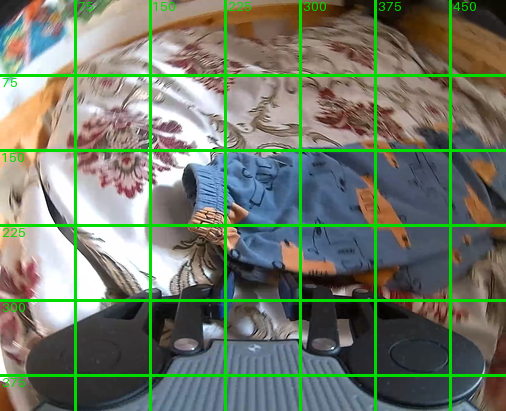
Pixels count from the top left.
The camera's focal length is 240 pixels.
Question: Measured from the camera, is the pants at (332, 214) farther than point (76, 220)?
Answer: yes

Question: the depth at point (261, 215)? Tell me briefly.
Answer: It's about 20 centimeters away.

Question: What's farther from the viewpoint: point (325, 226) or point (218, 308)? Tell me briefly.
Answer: Point (325, 226), it's more distant.

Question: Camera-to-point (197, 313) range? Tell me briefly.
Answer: Somewhere near 8 centimeters.

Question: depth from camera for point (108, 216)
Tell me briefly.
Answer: 16 centimeters from the camera.

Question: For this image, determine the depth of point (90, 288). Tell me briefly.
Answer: Maybe 11 centimeters.

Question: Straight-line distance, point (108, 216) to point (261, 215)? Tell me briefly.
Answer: 13 centimeters

